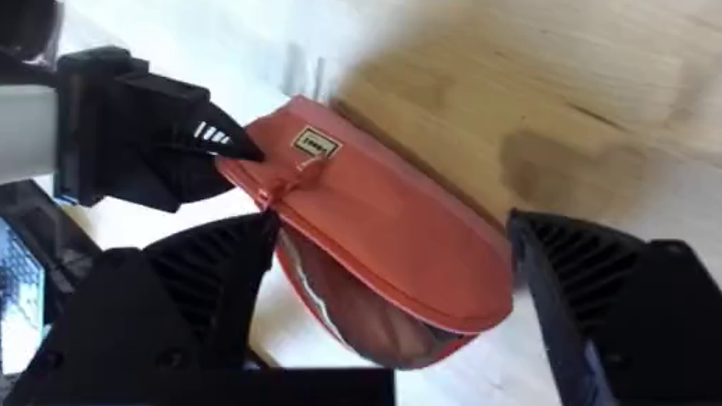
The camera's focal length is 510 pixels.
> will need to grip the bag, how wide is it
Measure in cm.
11.8
